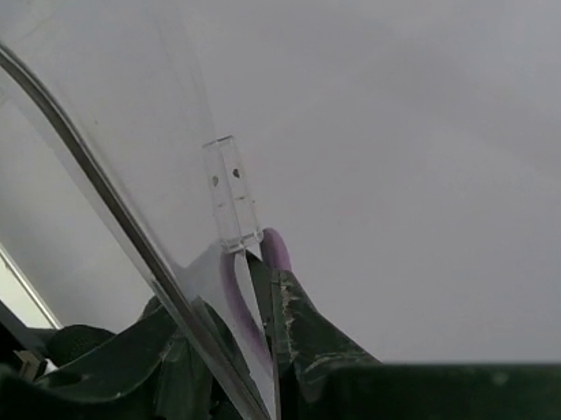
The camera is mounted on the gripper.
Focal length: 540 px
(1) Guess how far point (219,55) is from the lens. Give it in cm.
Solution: 59.4 centimetres.
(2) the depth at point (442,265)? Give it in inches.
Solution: 22.9 inches.
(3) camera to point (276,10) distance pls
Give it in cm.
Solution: 57.3 centimetres.
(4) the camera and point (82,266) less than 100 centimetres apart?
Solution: Yes.
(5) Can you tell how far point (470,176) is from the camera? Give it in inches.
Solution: 21.9 inches.
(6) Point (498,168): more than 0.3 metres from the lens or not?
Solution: Yes.
